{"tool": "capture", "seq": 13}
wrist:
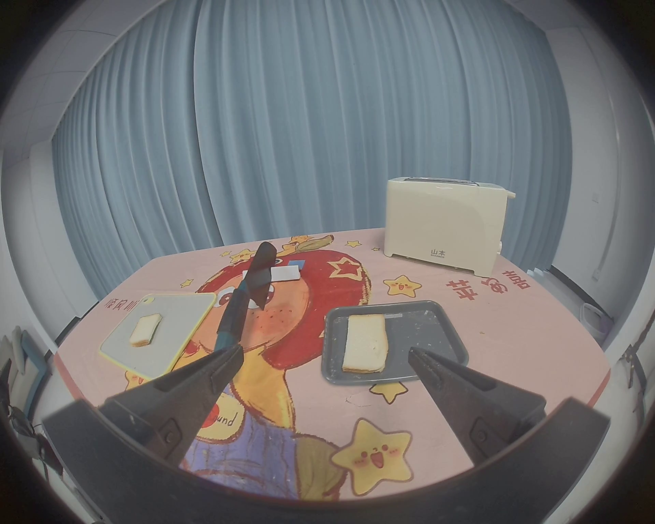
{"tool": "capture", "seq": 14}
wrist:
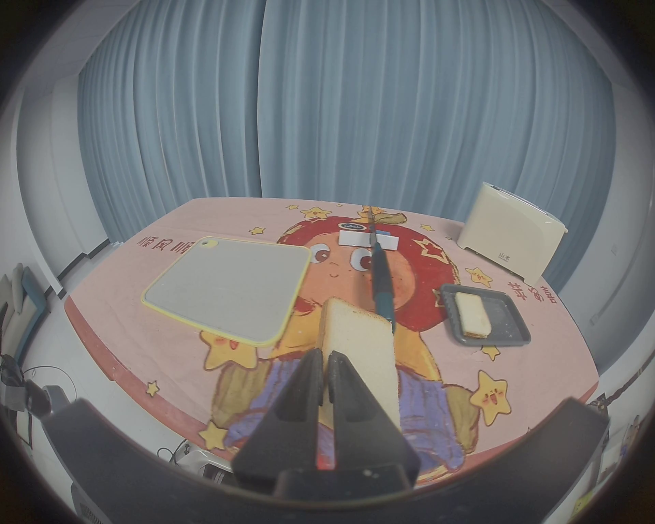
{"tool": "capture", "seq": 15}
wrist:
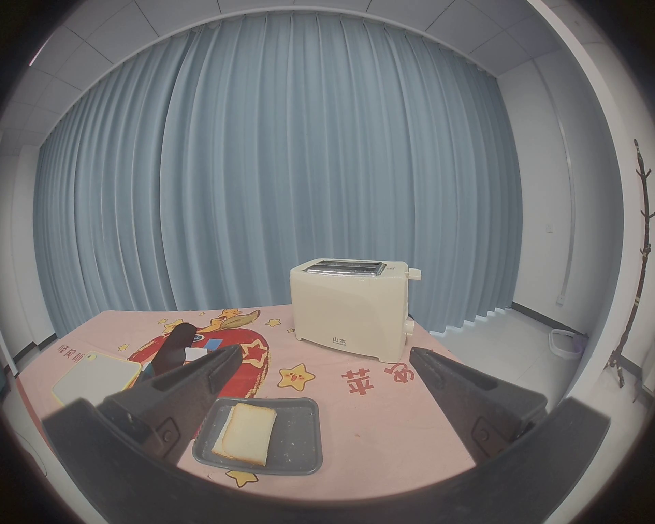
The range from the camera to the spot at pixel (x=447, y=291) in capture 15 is 127.0cm.
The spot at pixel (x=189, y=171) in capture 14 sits 100.7cm from the camera.
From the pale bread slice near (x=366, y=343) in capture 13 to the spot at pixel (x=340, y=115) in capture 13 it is 100.3cm.
